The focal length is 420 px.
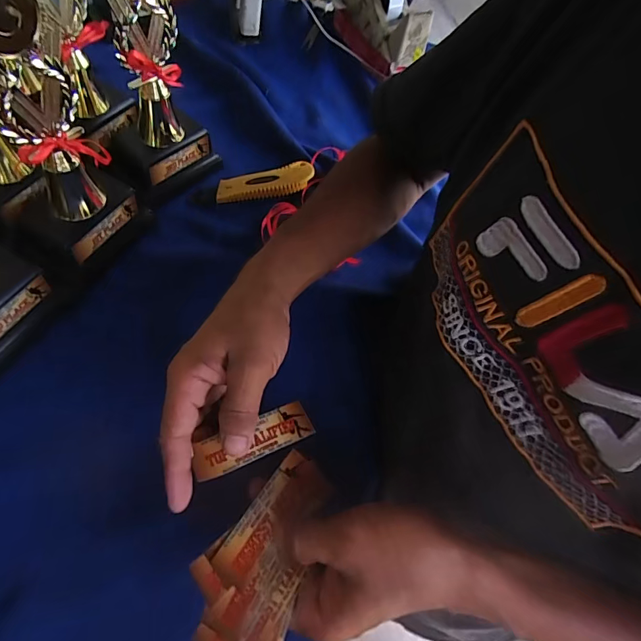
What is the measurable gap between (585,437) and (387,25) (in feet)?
2.062

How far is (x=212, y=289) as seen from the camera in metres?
0.404

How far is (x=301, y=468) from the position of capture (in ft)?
1.006

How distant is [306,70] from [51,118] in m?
0.451

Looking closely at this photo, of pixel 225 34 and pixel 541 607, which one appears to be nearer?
pixel 541 607

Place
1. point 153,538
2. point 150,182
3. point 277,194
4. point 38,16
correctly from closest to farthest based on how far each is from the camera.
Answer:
point 38,16, point 153,538, point 150,182, point 277,194

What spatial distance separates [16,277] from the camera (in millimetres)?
336

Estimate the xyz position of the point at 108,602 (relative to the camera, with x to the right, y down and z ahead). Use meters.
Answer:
(-0.151, 0.196, 0.303)

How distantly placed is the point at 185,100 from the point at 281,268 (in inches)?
14.00

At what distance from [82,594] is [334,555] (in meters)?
0.190

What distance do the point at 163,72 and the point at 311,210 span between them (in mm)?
222

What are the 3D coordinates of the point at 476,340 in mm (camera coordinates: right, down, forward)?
(93, 10, 276)

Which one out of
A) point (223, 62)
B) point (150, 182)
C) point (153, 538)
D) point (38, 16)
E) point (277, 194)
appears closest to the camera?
point (38, 16)

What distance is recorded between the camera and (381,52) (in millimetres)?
617

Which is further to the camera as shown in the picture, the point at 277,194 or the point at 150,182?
the point at 277,194

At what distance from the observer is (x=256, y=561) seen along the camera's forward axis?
27.8 centimetres

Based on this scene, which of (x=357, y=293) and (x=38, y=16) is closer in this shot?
(x=38, y=16)

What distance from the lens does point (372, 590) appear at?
9.84 inches

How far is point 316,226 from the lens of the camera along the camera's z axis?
1.096ft

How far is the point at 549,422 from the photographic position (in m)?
0.263

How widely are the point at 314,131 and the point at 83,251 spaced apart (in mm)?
348

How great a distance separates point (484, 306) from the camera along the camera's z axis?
0.264 m

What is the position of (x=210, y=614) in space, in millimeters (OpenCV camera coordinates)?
(-66, 166, 256)
